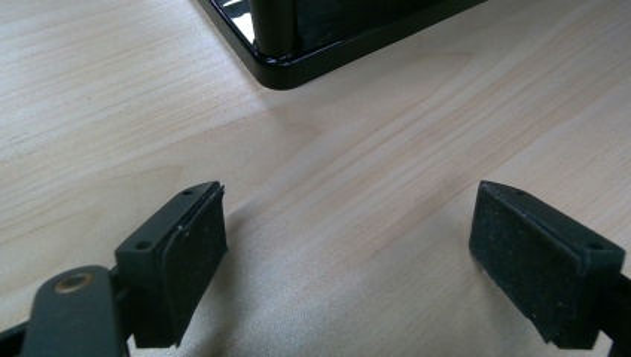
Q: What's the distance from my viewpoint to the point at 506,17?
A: 15.9 cm
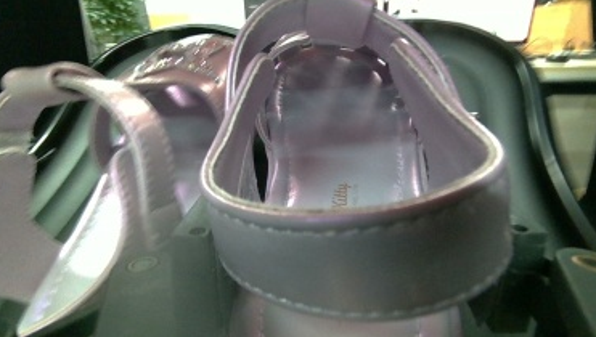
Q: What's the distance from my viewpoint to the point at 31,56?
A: 92.2 cm
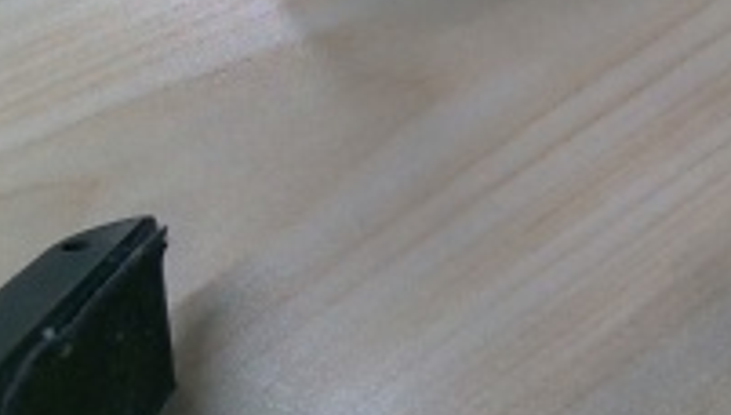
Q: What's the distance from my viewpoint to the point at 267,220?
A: 11.5 cm
